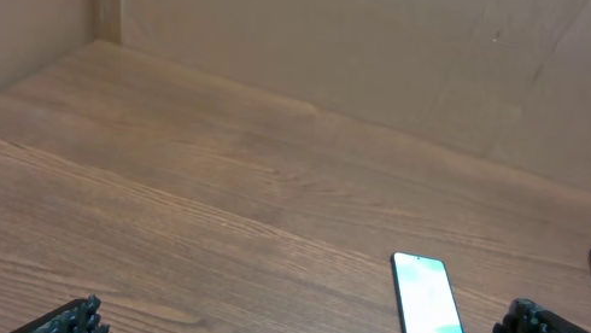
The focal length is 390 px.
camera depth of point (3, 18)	62.6 cm
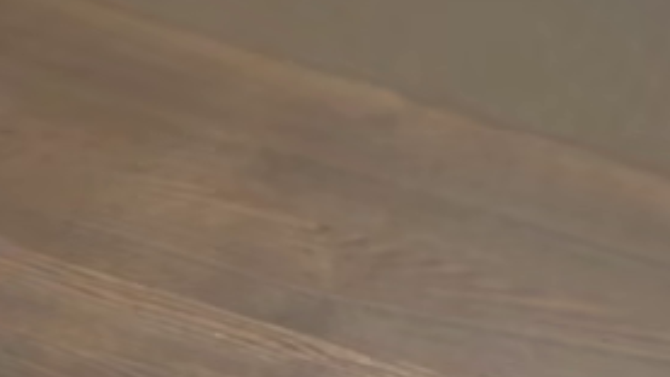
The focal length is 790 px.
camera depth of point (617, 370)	56.1 cm
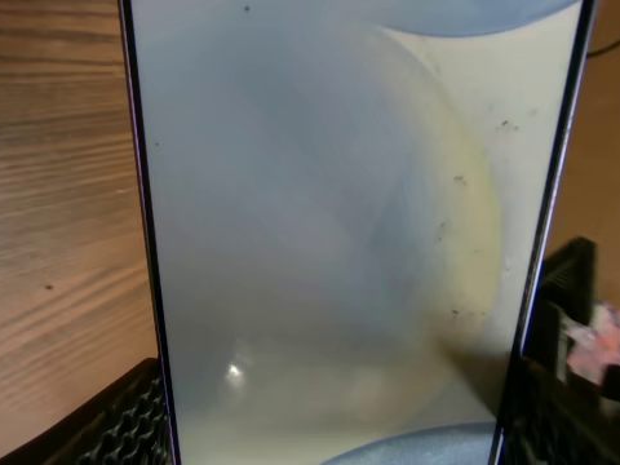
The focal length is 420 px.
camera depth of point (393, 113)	7.2 cm
